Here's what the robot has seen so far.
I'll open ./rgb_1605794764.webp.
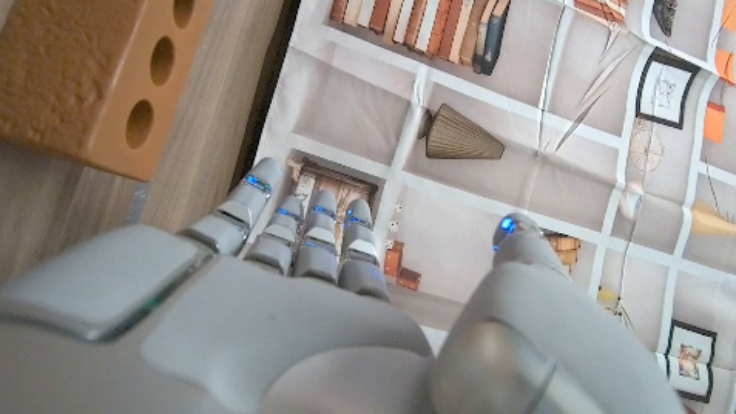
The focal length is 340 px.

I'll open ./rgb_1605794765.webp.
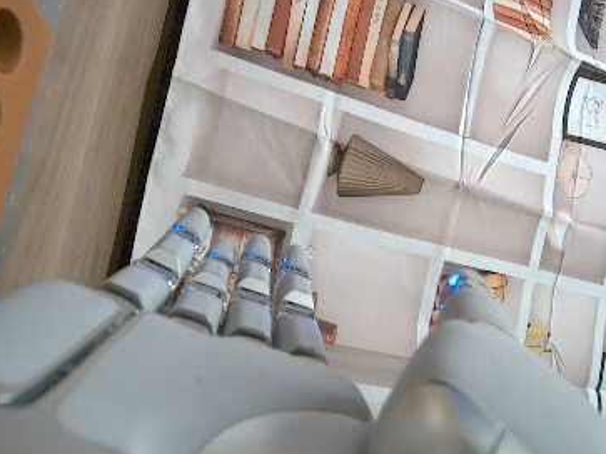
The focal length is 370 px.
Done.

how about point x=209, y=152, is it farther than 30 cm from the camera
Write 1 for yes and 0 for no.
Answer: 1
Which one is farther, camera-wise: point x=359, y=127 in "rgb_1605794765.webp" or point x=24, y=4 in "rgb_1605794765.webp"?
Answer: point x=359, y=127 in "rgb_1605794765.webp"
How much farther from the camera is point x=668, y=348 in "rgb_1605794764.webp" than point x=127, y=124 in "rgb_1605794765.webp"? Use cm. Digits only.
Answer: 13.9
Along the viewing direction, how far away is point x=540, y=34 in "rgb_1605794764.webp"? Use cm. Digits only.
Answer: 51.6
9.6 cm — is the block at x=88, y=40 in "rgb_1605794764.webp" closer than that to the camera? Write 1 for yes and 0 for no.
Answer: 0
